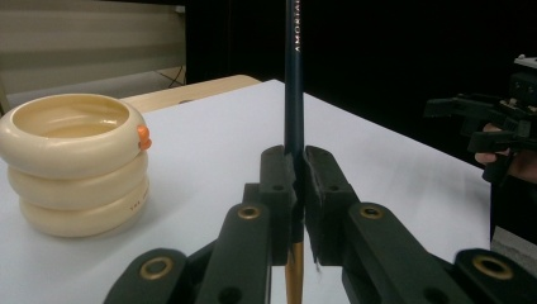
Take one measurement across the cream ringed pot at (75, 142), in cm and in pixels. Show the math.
Actual size ~ 12.5 cm
Edges: (75, 94), (75, 236)
Size in pixels = 236 - 94 = 142 px
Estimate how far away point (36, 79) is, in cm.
122.8
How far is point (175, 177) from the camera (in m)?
0.329
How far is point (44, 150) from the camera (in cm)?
18.9
